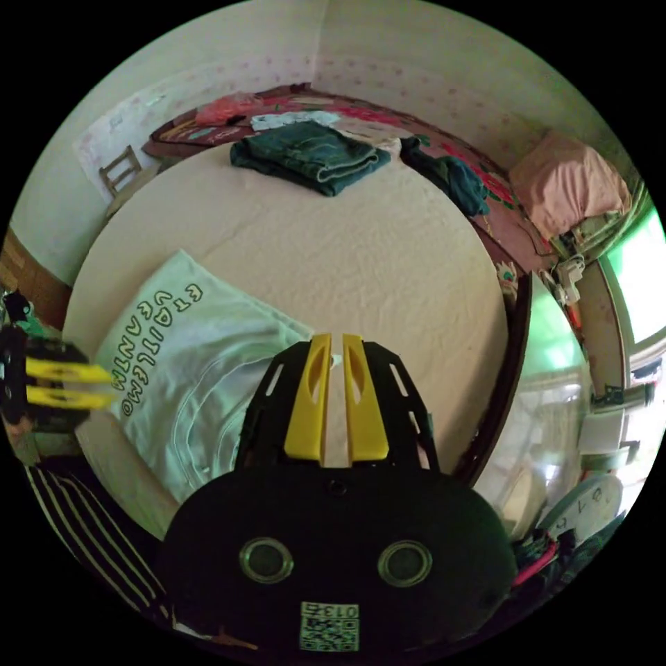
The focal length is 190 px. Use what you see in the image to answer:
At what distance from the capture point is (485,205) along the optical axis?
34.9 cm

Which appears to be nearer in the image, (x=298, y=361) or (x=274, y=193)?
(x=298, y=361)

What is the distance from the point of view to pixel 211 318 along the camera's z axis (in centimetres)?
19.1

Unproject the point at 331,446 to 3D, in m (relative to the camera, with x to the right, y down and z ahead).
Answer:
(-0.002, 0.106, 0.173)

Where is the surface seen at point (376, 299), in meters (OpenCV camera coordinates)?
(0.049, -0.044, 0.219)

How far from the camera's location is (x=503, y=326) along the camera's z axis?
235mm

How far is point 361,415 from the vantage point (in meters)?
0.070

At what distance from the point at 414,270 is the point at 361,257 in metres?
0.074

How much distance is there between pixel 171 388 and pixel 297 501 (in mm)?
208

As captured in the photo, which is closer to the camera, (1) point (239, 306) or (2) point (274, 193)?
(1) point (239, 306)

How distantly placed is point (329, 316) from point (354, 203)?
7.87 inches

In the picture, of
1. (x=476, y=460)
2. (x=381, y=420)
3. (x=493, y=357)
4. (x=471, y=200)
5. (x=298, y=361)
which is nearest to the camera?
(x=381, y=420)

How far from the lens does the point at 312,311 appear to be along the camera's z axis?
20.8 cm

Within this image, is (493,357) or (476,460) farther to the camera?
(493,357)

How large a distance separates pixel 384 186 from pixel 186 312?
380mm

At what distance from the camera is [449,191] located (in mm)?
332

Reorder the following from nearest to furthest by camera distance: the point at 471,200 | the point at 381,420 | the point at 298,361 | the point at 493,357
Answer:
the point at 381,420
the point at 298,361
the point at 493,357
the point at 471,200

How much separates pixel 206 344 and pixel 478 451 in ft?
1.061

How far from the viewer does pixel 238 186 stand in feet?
0.851

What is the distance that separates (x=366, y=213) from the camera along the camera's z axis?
0.261 m

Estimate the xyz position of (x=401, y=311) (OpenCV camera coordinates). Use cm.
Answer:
(7.9, -3.0, 21.8)

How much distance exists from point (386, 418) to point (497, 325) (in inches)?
11.28

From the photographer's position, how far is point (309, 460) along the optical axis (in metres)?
0.056
